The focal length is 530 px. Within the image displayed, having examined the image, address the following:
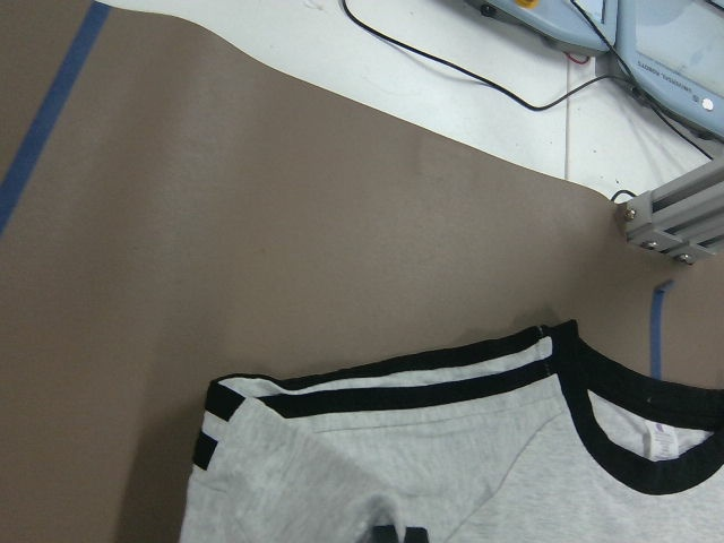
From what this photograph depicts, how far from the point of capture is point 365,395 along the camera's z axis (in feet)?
0.902

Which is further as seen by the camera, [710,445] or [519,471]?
[710,445]

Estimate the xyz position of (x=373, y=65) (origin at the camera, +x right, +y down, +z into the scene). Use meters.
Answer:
(0.010, -0.195, 0.488)

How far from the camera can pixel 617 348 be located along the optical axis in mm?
354

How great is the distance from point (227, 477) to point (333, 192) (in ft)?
0.541

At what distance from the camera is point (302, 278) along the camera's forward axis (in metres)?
0.286

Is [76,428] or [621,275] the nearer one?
[76,428]

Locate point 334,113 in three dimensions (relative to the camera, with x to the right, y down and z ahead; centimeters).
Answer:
(-1.8, -10.0, 32.6)

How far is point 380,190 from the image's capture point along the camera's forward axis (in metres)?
0.322

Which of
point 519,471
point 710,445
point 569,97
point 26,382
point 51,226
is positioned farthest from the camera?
point 569,97

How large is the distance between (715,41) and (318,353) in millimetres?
700

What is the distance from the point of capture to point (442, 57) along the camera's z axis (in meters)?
0.523

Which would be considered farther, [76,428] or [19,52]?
[19,52]

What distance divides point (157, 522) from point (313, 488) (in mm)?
72

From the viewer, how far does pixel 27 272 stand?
0.239 metres

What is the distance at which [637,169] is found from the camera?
0.578 meters

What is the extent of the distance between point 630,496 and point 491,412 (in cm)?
10.7

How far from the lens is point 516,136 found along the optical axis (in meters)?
0.528

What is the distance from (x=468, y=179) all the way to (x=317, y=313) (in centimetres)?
14.3

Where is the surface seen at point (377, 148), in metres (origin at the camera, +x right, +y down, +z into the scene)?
(0.009, -0.079, 0.330)

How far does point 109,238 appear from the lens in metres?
0.256

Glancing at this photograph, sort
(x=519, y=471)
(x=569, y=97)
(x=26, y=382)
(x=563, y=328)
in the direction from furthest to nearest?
(x=569, y=97) → (x=563, y=328) → (x=519, y=471) → (x=26, y=382)

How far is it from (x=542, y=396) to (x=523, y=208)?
0.126 metres
